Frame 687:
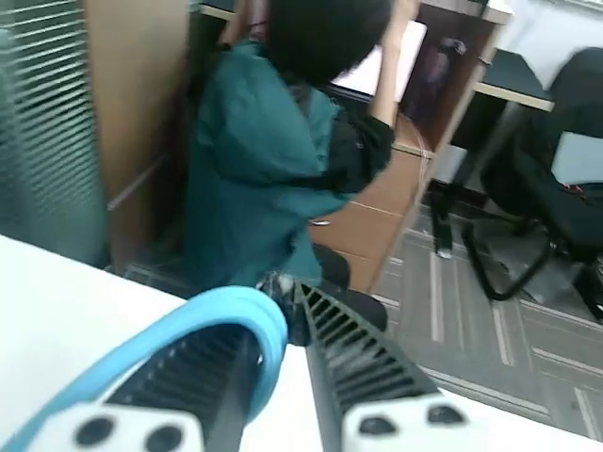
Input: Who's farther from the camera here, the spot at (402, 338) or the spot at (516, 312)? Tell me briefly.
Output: Probably the spot at (516, 312).
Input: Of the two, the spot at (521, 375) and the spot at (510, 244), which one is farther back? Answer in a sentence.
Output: The spot at (510, 244) is further away.
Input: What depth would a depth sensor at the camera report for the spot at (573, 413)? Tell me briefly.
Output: About 1.37 metres.
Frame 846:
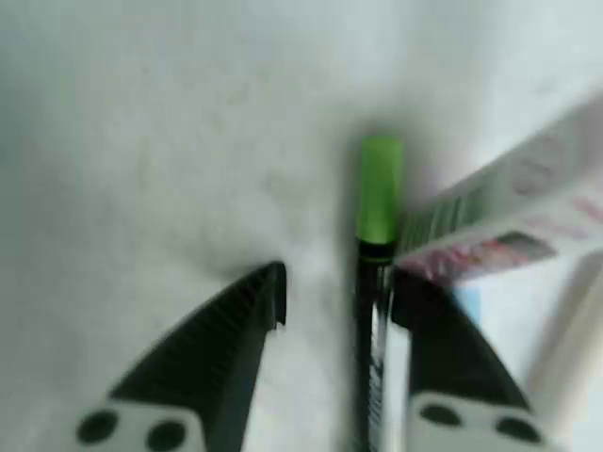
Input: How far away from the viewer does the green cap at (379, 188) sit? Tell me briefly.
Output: Roughly 0.13 metres from the viewpoint.
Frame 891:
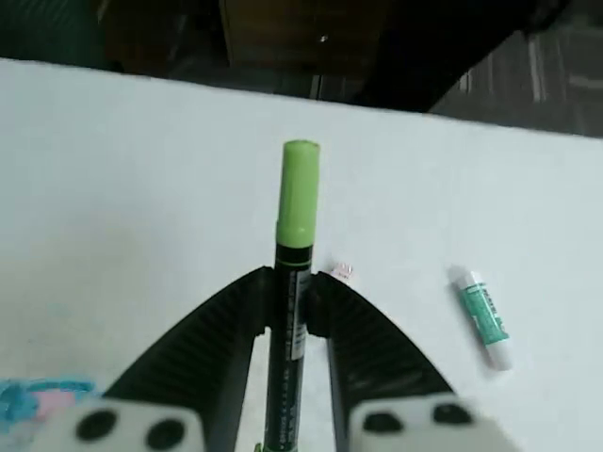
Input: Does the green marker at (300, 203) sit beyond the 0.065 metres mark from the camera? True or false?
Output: true
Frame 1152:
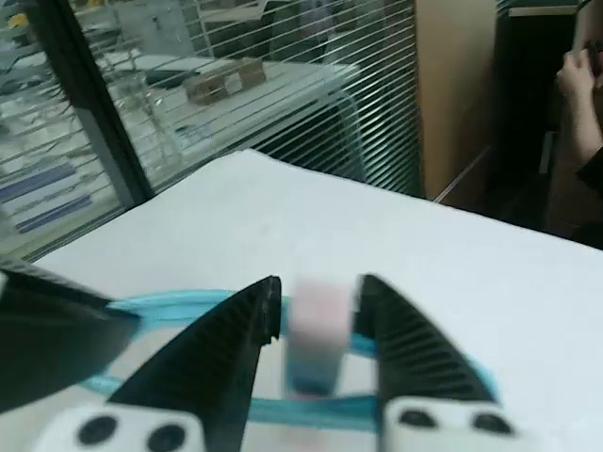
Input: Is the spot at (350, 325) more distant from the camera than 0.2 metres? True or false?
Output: false
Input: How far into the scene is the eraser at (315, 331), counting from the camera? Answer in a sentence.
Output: That's 0.13 metres.
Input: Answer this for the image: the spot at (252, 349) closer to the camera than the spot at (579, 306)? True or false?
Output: true
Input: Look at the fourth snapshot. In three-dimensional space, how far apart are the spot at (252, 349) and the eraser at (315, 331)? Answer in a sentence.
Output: I'd say 0.02 metres.
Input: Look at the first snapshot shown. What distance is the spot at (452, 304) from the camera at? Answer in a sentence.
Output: Its depth is about 1.67 metres.
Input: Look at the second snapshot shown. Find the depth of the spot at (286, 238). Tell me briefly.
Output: Somewhere near 0.14 metres.
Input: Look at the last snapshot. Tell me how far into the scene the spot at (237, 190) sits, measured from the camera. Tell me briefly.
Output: Approximately 0.57 metres.
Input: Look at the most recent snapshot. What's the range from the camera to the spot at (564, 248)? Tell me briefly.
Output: Estimated at 0.40 metres.
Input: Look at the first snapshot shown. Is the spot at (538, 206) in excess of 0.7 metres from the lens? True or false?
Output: true
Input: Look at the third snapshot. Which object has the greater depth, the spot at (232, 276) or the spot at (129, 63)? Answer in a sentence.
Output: The spot at (129, 63) is deeper.
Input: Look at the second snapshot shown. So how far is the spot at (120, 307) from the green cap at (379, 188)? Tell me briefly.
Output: Roughly 0.10 metres in a straight line.
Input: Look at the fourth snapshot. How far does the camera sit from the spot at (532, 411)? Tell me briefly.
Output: Maybe 0.29 metres.
